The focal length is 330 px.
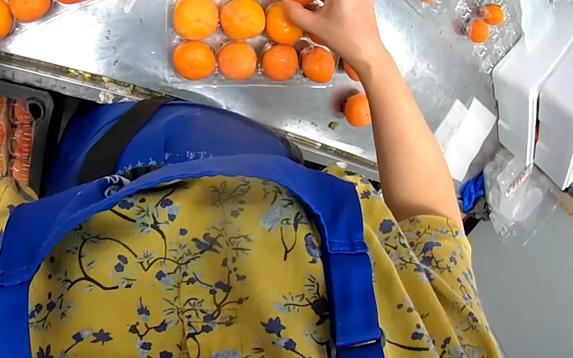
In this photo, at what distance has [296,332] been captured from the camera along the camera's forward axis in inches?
5.85

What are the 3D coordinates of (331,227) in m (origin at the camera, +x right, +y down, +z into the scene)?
(0.027, 0.028, 0.189)

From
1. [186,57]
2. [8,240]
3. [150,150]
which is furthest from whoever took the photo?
[186,57]

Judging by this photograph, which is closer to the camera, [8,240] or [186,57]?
[8,240]

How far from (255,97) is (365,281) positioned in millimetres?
336

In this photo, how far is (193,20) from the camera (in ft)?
0.993

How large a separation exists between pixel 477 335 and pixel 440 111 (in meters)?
0.514

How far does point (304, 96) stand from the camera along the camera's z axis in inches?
18.63

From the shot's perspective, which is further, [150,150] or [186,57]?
[186,57]

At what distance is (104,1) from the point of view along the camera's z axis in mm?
284

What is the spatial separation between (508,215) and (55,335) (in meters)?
1.084

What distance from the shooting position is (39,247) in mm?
105

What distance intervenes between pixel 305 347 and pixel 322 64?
0.341 meters

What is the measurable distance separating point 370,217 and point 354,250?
9.6 cm

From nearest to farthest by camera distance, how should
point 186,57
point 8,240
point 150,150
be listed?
point 8,240, point 150,150, point 186,57

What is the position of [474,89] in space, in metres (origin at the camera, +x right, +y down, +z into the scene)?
(0.415, -0.183, 0.598)

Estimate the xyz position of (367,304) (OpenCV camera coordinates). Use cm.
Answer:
(4.5, 6.6, 15.9)

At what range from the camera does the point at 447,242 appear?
267 mm

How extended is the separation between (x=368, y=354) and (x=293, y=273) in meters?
0.061

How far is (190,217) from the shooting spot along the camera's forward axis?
0.613 feet

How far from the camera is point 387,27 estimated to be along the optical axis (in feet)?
1.436

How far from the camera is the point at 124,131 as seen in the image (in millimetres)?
307
